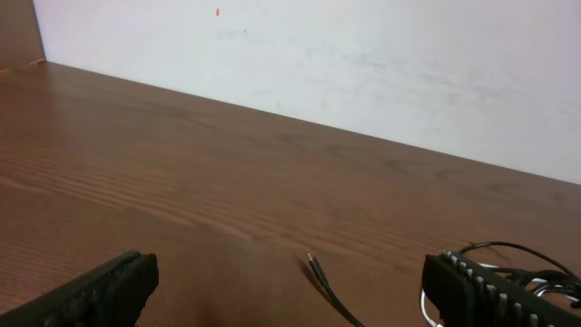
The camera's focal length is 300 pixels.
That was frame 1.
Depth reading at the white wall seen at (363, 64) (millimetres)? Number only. 534
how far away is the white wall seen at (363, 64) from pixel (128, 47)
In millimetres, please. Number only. 451
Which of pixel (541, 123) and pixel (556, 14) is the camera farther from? pixel (541, 123)
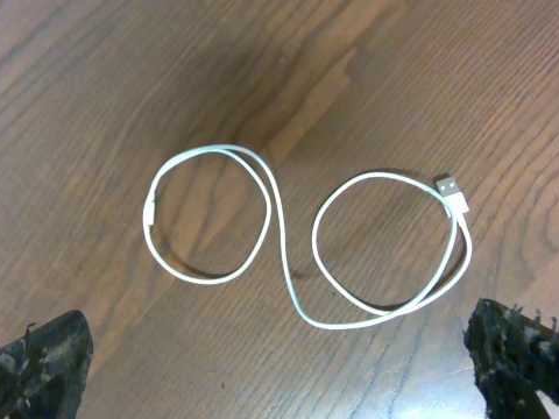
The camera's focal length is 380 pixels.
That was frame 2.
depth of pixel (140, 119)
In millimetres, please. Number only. 305
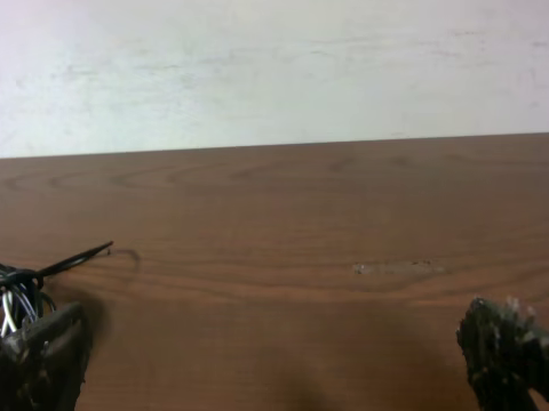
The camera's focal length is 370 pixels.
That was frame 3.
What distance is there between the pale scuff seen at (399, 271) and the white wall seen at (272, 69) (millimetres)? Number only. 343
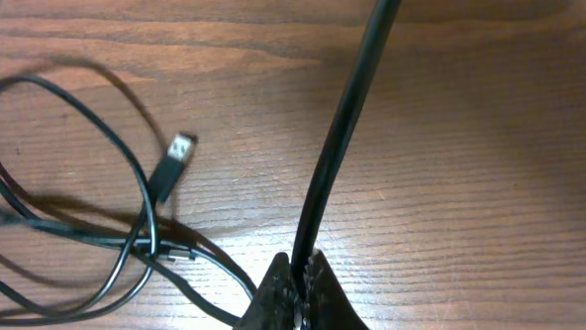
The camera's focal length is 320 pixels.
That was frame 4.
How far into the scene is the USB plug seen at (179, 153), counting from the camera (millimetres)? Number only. 195
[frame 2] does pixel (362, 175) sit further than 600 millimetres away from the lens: no
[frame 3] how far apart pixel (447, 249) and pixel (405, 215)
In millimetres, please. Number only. 67
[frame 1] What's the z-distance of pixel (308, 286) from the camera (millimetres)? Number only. 279
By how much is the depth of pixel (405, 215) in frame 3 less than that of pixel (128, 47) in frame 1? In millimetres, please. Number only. 152
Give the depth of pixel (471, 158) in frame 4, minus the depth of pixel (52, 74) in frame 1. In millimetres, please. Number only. -357
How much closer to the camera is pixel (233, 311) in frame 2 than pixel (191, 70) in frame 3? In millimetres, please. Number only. 277
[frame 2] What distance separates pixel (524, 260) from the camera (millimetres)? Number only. 251
